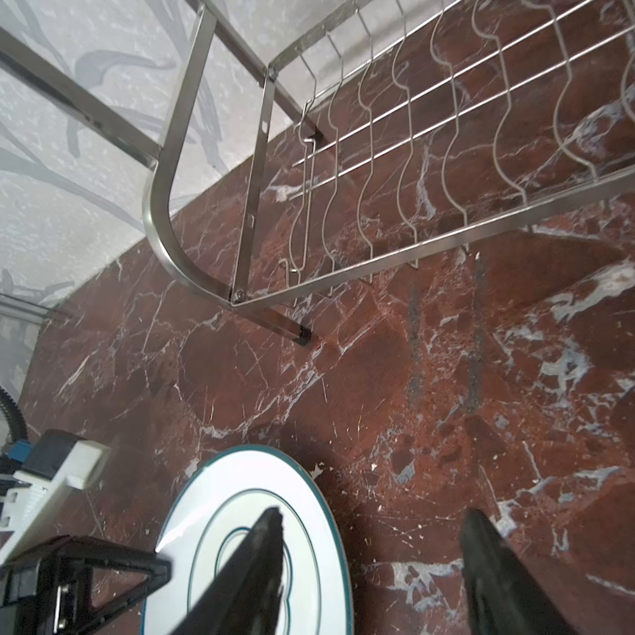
tool tip to the dish rack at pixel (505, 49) (centimeters): 36.3
